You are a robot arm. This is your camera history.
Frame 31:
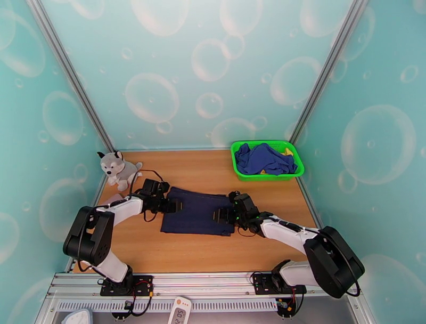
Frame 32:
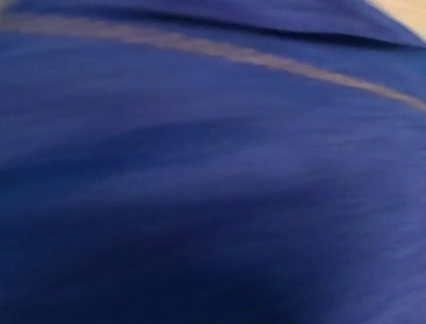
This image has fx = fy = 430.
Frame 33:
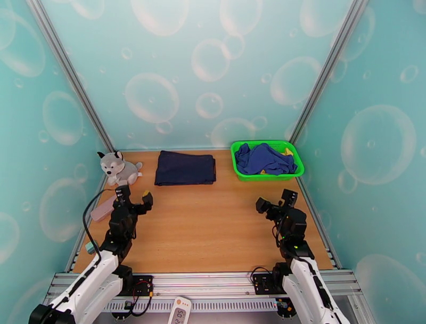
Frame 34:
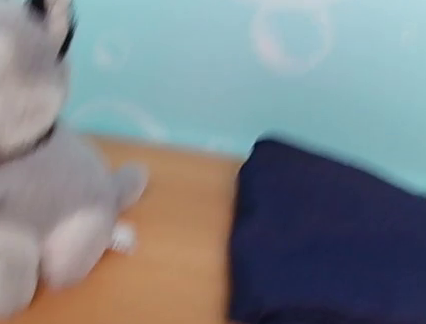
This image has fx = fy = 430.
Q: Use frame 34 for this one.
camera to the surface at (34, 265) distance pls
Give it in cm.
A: The depth is 27.1 cm.
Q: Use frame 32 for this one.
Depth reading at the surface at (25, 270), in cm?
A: It's about 8.2 cm away.
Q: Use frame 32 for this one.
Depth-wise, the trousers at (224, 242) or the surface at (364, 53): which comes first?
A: The trousers at (224, 242) is nearer the lens.
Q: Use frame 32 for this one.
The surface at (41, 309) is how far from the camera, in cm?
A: I'd estimate 8.1 cm.
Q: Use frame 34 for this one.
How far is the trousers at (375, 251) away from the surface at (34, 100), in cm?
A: Around 30.3 cm.
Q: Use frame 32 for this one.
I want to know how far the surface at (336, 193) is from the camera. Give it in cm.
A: Around 12.3 cm.
